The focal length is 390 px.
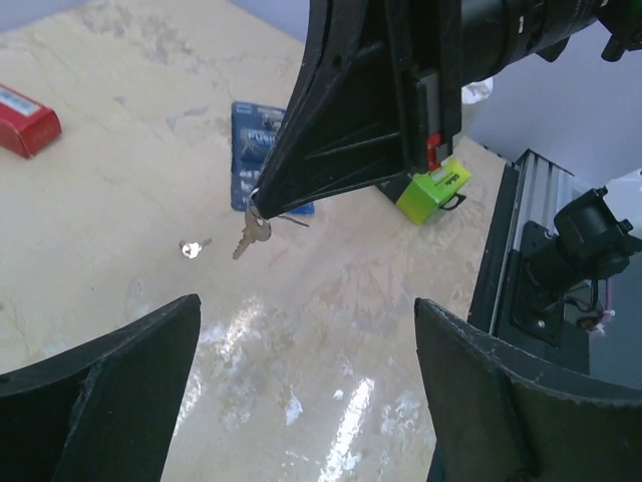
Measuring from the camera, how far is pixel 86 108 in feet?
1.57

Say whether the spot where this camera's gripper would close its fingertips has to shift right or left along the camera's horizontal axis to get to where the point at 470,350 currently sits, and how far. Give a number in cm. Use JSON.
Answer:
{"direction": "right", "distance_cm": 4.3}

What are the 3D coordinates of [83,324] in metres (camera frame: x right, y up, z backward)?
(-0.217, -0.072, -0.345)

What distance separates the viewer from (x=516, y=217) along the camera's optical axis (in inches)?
24.11

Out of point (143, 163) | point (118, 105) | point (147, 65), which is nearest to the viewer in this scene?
point (143, 163)

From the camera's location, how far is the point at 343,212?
510 millimetres

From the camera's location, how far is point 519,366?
8.5 centimetres

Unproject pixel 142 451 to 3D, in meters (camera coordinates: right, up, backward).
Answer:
(-0.049, -0.055, -0.102)

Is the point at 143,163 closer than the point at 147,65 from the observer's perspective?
Yes

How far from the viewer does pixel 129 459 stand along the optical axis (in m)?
0.10

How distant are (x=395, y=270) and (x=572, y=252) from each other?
0.21m

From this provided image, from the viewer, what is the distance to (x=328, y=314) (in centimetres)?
42.3

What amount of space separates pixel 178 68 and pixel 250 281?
0.36 m

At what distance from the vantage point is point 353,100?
17.9 cm

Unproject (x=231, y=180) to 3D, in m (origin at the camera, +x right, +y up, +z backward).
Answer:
(-0.119, 0.079, -0.484)

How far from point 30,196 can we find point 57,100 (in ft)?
0.49

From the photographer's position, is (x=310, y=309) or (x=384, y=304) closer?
(x=310, y=309)

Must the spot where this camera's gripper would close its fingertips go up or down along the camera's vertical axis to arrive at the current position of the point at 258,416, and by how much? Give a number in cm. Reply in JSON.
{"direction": "down", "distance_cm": 12.9}

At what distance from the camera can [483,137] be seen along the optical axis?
74.1 cm

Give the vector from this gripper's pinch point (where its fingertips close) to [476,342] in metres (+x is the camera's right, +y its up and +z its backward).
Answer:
(0.046, -0.001, 0.048)

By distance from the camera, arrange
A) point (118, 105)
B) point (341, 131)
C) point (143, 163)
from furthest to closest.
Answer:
point (118, 105) > point (143, 163) > point (341, 131)

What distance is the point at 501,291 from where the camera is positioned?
51.7cm

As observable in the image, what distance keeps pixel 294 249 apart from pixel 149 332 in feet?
1.15

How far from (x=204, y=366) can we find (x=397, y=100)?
0.955 ft

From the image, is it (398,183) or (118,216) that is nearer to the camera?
(118,216)

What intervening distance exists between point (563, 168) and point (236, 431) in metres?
0.71

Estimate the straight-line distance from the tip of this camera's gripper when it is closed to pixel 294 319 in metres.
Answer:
0.27
